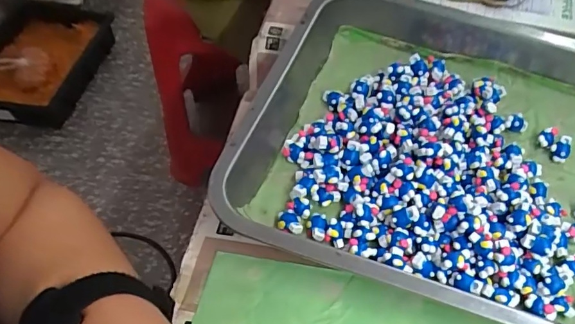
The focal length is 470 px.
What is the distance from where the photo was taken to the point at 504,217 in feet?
1.07

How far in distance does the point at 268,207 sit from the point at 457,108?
16.9cm

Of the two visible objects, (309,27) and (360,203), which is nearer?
(360,203)

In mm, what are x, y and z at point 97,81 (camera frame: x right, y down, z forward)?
(-671, -276, 1856)

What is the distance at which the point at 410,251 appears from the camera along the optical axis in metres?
0.32

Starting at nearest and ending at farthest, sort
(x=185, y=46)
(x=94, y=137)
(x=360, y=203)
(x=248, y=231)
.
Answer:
(x=248, y=231)
(x=360, y=203)
(x=185, y=46)
(x=94, y=137)

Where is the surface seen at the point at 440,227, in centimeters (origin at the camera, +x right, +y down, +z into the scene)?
(11.1, 4.8, 32.7)

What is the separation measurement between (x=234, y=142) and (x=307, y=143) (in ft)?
0.21

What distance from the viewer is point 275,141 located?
0.40 meters

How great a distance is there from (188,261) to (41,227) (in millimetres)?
98

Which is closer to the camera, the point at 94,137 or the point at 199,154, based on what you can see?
the point at 199,154

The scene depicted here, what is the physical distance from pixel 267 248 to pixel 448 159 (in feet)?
0.49

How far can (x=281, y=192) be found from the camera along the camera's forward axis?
0.37 m

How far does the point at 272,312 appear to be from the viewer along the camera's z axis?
0.31m

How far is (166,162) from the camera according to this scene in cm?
151.2

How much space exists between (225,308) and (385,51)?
0.28 m

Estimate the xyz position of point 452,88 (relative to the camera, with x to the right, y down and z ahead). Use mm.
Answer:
(139, -61, 388)

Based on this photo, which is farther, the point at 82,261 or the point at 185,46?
the point at 185,46

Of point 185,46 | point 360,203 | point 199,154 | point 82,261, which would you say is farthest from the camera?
point 199,154

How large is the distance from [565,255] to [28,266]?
1.119 ft

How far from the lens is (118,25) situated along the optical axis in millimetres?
2226

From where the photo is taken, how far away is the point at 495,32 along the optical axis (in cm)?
42.1

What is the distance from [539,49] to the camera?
0.42 metres
